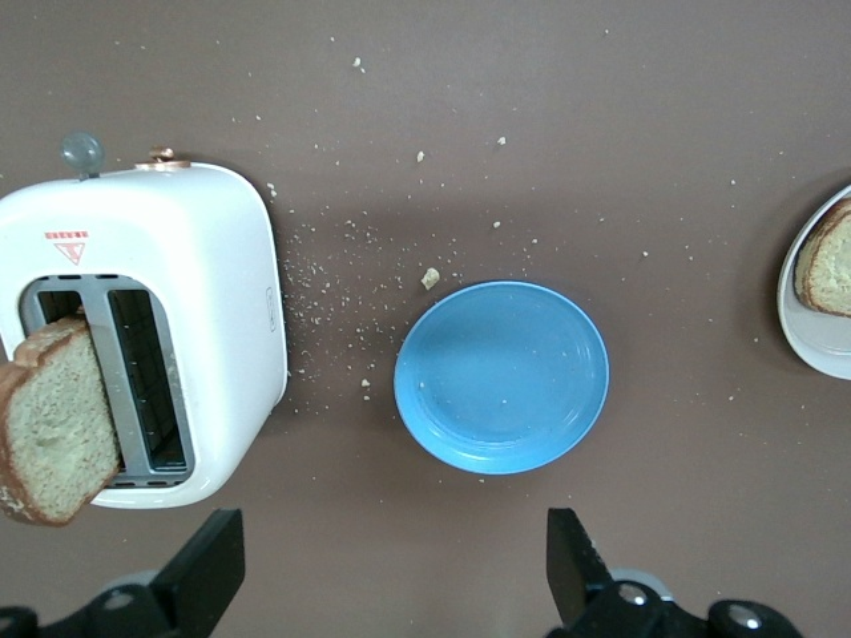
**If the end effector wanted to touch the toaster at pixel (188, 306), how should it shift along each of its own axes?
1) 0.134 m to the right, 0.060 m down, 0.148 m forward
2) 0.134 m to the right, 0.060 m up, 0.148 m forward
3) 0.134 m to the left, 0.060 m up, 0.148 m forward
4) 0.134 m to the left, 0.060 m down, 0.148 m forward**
3

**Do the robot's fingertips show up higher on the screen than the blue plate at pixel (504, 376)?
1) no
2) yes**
1

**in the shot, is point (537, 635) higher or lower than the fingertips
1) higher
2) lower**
2

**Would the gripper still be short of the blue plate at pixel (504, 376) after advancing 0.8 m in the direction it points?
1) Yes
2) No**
2

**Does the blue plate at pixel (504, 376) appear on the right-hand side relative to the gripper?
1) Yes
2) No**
1

